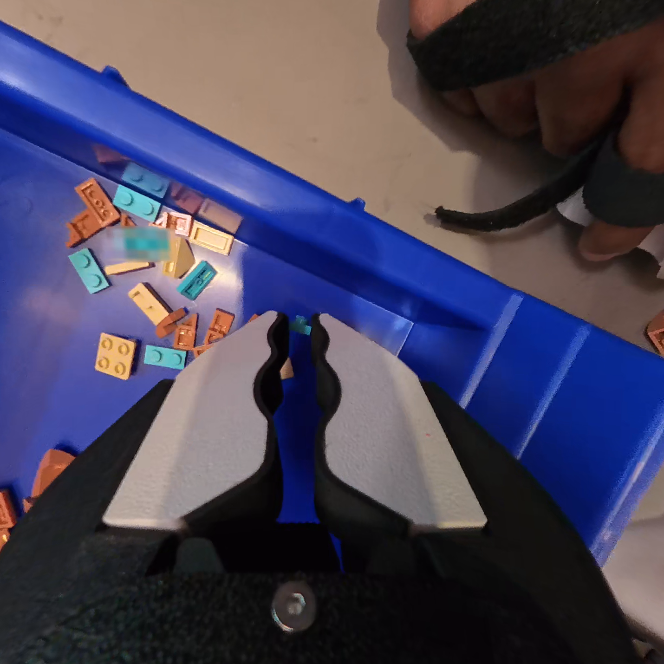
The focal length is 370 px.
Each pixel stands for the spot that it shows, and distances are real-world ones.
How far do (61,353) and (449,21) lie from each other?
0.571 ft

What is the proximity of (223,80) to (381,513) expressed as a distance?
0.526 ft

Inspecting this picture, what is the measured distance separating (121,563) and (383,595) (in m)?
0.039

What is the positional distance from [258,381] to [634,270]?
20.0 cm

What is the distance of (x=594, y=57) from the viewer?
0.343 ft

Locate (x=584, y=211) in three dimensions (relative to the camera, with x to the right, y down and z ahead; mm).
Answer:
(101, -48, 164)

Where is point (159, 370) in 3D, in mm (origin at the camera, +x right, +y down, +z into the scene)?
(-74, 17, 151)

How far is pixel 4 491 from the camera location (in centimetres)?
14.0

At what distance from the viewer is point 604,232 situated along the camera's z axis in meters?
0.154

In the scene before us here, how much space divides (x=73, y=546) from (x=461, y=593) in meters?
0.058

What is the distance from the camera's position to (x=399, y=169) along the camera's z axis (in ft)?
0.544

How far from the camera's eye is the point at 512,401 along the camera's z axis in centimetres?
11.3

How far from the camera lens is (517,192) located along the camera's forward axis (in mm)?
179

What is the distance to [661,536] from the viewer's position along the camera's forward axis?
0.228m

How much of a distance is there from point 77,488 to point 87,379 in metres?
0.101

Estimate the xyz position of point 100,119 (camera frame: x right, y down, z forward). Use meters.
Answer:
(-0.061, -0.055, 0.095)

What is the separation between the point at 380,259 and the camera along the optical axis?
11.7 cm

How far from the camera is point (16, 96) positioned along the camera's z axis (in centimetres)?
9.1
